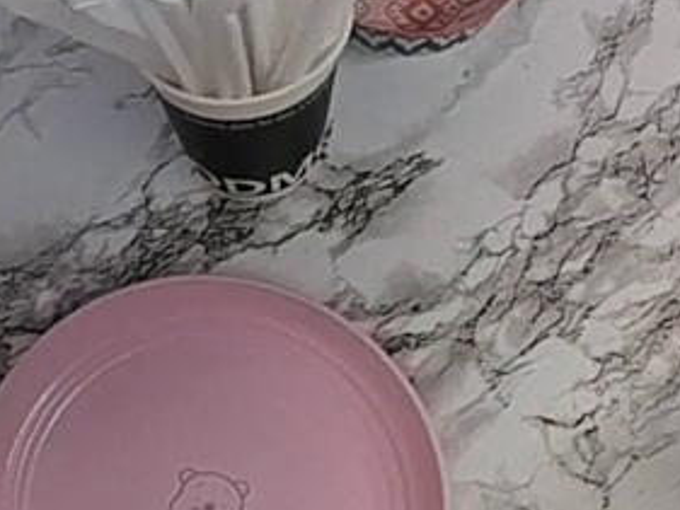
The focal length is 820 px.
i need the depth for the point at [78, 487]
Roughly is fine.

33 cm

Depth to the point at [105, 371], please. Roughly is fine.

34 cm

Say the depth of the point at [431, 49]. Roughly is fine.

38 cm

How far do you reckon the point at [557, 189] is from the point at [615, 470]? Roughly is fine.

14 cm

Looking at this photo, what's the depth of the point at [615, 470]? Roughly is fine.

34 cm

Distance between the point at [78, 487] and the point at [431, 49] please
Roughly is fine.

26 cm

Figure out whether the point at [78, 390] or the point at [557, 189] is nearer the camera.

The point at [78, 390]

